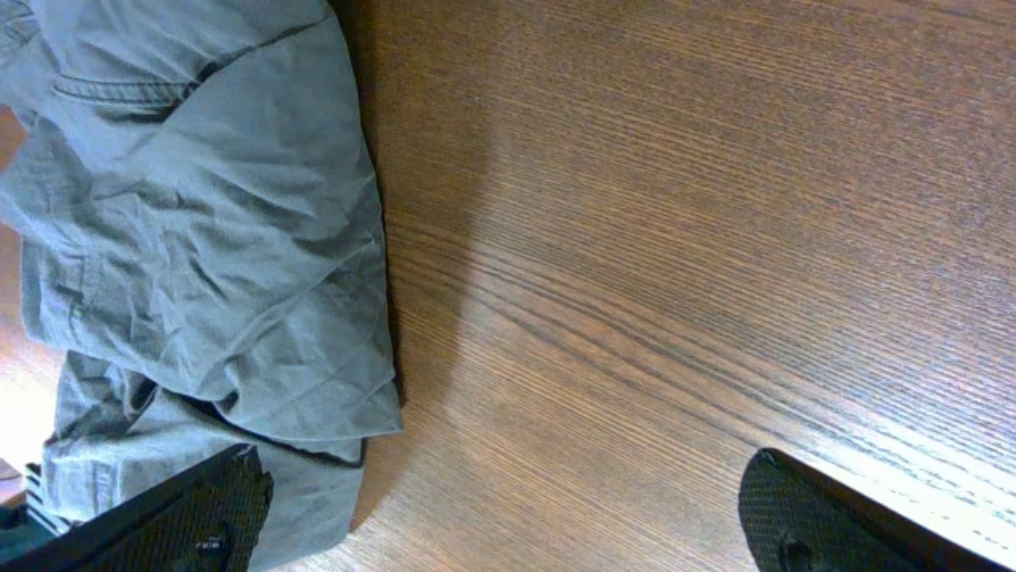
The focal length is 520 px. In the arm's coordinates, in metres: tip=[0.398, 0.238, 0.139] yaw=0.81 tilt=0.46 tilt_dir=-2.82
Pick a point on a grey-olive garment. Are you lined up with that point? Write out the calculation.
Grey-olive garment: pixel (192, 207)
Spot straight below the gripper: (638, 297)
Gap right in the image: about -0.201 m
Gap up in the image: about 0.035 m
Image right, in the arm's axes = (cos(yaw), sin(yaw)) = (cos(0.81), sin(0.81)) = (0.689, 0.724)
Image up, in the arm's axes = (-sin(yaw), cos(yaw)) = (-0.724, 0.689)
Move = gap right * image right + gap up * image up = -0.201 * (0.689, 0.724) + 0.035 * (-0.724, 0.689) = (-0.164, -0.121) m
Goal = tip + move = (0.398, 0.238) + (-0.164, -0.121) = (0.234, 0.117) m
Distance to move = sqrt((-0.164)^2 + (-0.121)^2) = 0.204 m
Lined up (within 0.02 m)? 0.204 >= 0.02, so no
